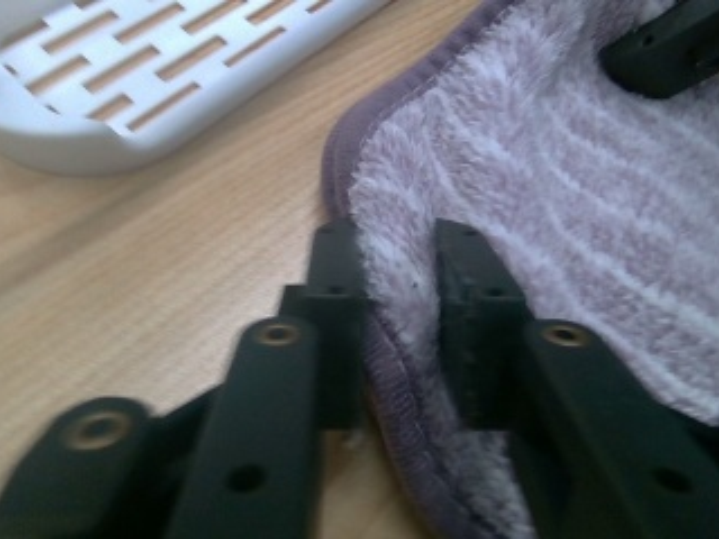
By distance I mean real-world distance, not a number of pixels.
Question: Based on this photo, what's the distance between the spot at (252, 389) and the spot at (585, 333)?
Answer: approx. 5 centimeters

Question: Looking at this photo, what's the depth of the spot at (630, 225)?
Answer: approx. 11 centimeters

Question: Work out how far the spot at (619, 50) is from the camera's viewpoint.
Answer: approx. 13 centimeters

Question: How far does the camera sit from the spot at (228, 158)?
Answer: approx. 13 centimeters

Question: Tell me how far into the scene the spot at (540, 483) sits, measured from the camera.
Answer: approx. 6 centimeters

